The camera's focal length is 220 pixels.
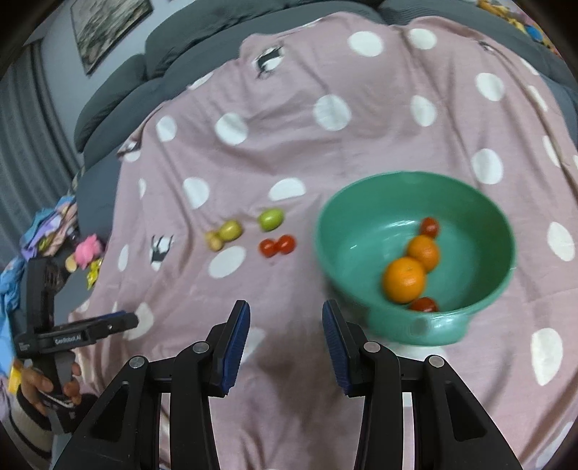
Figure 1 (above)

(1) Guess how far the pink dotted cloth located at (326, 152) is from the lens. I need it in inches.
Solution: 15.6
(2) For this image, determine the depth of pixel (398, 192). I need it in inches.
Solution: 10.3
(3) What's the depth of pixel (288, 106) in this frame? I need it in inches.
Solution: 14.1
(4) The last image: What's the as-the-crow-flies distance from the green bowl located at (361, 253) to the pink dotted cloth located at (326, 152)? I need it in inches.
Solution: 9.0
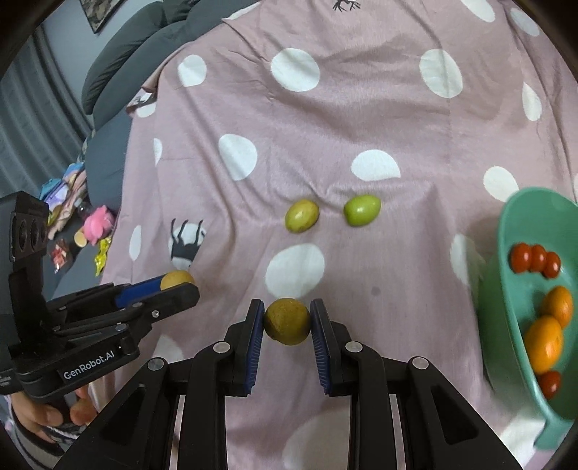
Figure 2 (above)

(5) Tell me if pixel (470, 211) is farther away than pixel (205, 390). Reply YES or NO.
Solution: YES
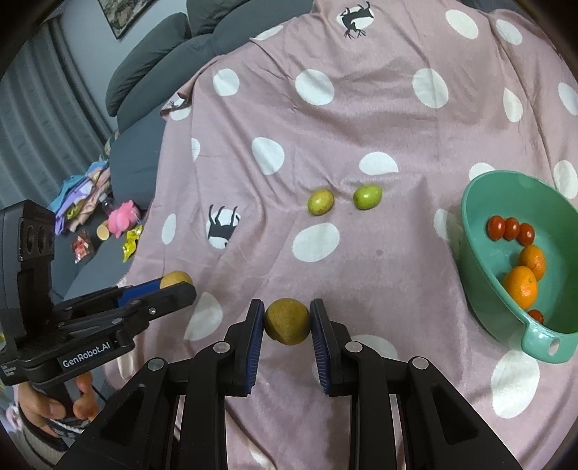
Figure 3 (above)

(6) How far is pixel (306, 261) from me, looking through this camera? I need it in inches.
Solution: 11.5
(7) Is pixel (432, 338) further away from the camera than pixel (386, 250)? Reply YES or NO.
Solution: NO
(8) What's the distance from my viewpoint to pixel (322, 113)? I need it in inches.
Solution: 12.9
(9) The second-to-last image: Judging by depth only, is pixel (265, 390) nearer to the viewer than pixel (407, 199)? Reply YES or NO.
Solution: YES
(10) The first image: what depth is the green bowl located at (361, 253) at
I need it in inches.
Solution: 10.5
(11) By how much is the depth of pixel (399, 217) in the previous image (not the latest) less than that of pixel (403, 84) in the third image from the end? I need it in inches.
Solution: 3.1
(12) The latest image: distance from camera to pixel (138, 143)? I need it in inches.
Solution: 22.3
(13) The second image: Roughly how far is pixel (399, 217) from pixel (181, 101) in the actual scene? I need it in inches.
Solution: 15.4
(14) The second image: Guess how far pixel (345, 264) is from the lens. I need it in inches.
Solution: 8.9
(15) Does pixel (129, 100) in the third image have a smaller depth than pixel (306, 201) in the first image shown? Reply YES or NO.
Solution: NO
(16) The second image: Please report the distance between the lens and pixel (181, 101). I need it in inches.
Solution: 11.7
